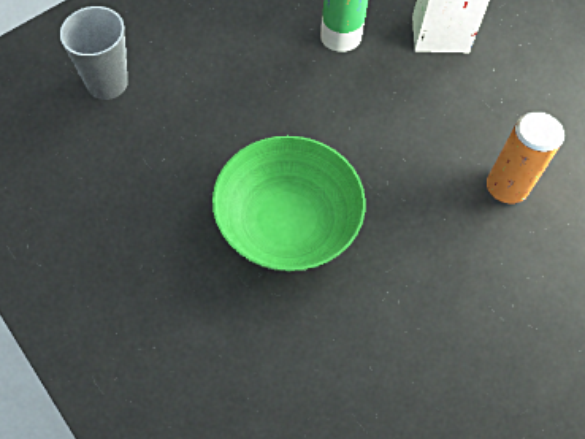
Query: distance camera the can @ x=523, y=157
I need it in centimeters.
Result: About 88.4 cm.
Query: Depth reading at the box @ x=451, y=2 (centimeters)?
Result: About 99.7 cm.
Query: Find the depth of the surface at x=536, y=140. I need it in centimeters.
Result: About 86.5 cm.
Query: I'm wondering how far the surface at x=15, y=398 is from the bowl @ x=289, y=203. I need it in centimeters.
Result: About 97.2 cm.
Query: how far away is the bowl @ x=289, y=203 from the camera in this shot
I need it in centimeters.
Result: About 96.4 cm.
Query: Would you say the surface at x=354, y=233 or the surface at x=15, y=398 is farther from the camera?
Result: The surface at x=15, y=398.
Query: How far is the surface at x=282, y=141 from where the picture was taken (centimeters)?
Result: About 95.5 cm.
